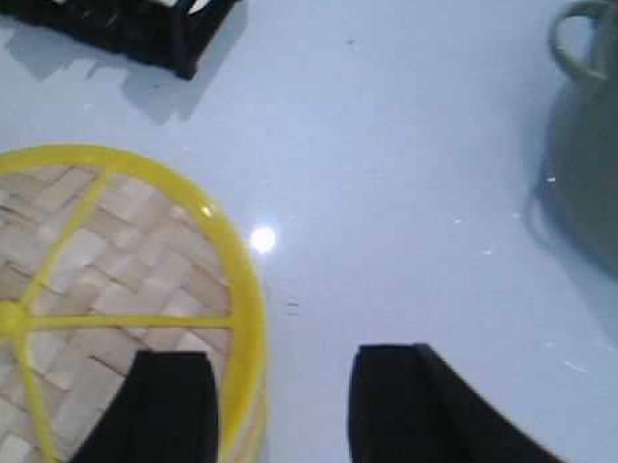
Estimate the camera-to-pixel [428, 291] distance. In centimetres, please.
roughly 49.3 cm

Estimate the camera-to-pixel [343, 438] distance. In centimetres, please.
roughly 43.9 cm

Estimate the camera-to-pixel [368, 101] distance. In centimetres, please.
roughly 57.9 cm

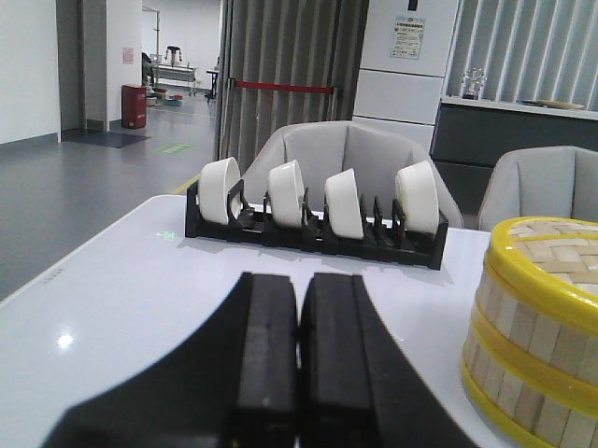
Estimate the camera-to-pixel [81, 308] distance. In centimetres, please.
roughly 50.4 cm

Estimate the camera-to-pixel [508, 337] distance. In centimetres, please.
roughly 37.9 cm

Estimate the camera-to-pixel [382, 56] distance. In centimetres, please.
roughly 326.0 cm

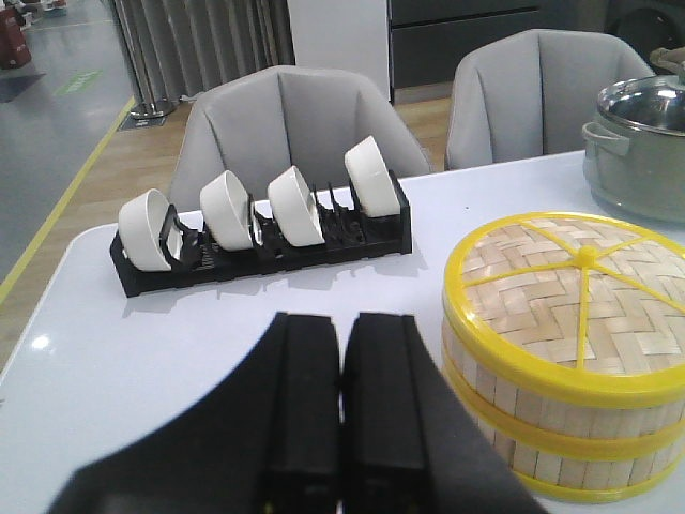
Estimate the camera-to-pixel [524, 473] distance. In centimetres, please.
roughly 43.8 cm

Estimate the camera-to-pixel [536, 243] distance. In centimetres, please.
roughly 46.6 cm

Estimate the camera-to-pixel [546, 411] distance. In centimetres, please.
roughly 39.1 cm

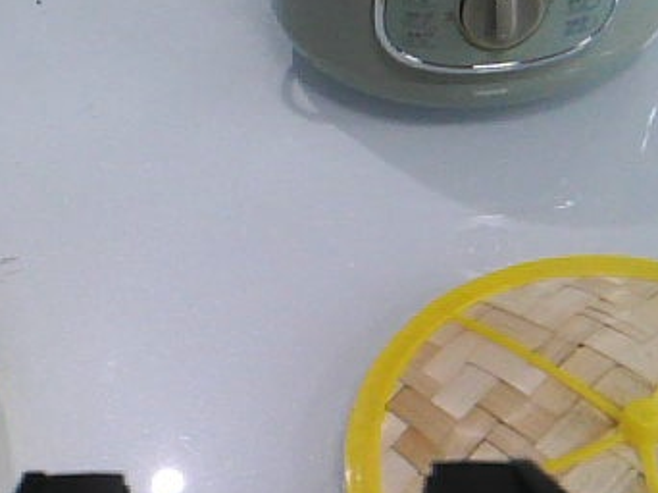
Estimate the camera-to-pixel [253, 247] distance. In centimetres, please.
roughly 50.4 cm

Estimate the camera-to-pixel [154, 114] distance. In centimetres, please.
roughly 59.1 cm

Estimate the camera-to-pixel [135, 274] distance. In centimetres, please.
roughly 49.4 cm

